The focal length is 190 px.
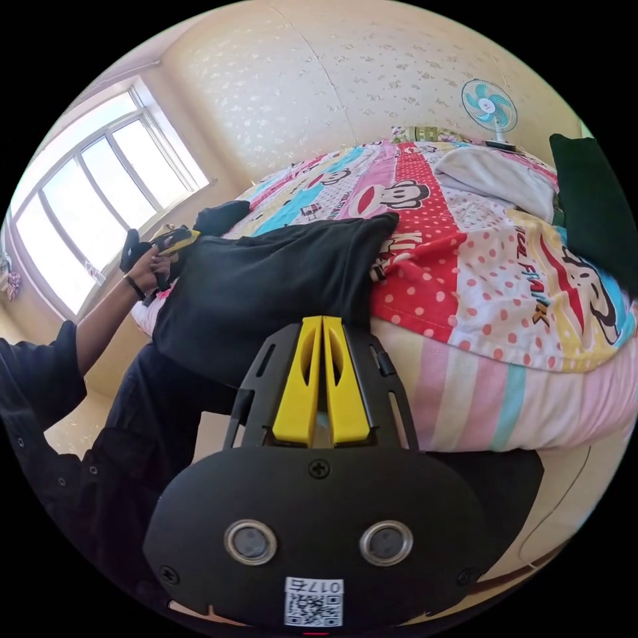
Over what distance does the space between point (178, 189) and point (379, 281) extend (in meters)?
2.241

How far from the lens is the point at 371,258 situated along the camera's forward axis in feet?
0.539

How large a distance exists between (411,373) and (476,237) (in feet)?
0.517

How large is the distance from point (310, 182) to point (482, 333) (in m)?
0.758

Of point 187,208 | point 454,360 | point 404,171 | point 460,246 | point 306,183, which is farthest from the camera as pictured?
point 187,208

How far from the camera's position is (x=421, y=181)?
1.085ft

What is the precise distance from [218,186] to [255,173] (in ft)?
1.307

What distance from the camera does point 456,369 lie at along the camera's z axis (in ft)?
0.361

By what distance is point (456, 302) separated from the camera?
4.81 inches

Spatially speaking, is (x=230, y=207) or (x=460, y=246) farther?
(x=230, y=207)

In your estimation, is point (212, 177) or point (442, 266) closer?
point (442, 266)

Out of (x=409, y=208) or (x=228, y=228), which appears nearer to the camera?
(x=409, y=208)

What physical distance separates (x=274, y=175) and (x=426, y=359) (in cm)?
176.2

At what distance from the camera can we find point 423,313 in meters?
0.135

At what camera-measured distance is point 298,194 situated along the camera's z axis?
553mm

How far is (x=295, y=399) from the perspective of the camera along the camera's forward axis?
2.75 inches

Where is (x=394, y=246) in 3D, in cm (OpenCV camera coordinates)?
(8.6, -9.1, 19.5)

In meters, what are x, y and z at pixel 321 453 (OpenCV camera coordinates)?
(0.001, 0.038, 0.048)

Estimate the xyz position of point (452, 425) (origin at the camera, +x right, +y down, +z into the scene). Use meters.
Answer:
(0.099, 0.074, 0.106)

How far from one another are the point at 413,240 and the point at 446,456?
22.6 cm

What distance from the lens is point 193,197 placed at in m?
1.239

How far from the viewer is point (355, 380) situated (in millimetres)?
78

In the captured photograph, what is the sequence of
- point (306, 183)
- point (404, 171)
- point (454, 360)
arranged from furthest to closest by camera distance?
point (306, 183), point (404, 171), point (454, 360)
